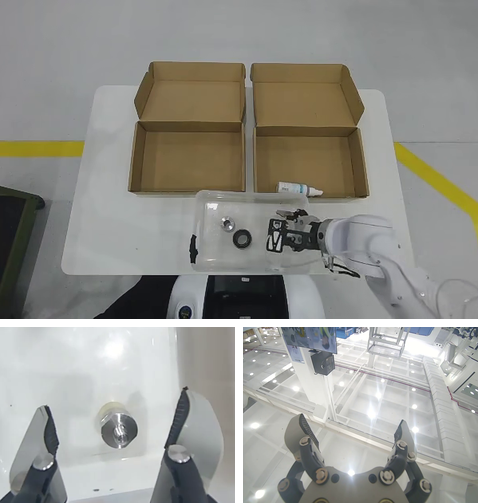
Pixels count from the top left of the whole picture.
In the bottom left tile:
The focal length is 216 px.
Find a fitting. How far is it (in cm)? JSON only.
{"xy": [118, 430], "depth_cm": 14.5}
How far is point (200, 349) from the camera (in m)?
0.16
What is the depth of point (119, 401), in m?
0.19
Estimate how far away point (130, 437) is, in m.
0.15
